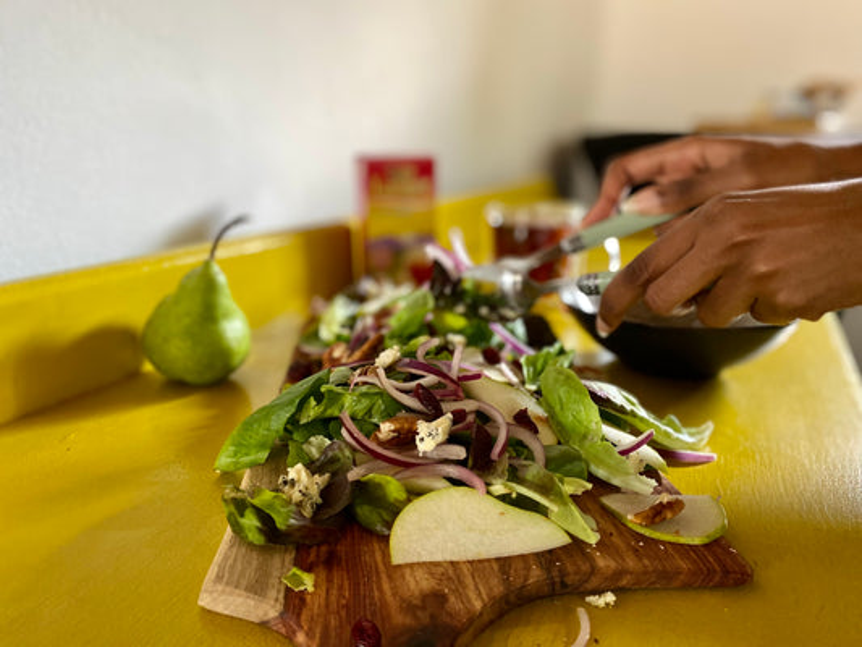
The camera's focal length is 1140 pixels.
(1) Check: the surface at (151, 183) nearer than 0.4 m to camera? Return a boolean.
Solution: false
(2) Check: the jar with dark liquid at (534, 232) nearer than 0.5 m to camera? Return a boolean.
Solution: false
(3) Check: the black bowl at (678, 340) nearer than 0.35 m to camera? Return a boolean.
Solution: false
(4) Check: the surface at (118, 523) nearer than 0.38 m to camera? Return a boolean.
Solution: false
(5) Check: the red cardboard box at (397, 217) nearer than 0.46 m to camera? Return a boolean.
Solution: false
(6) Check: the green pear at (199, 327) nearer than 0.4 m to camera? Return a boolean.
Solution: false
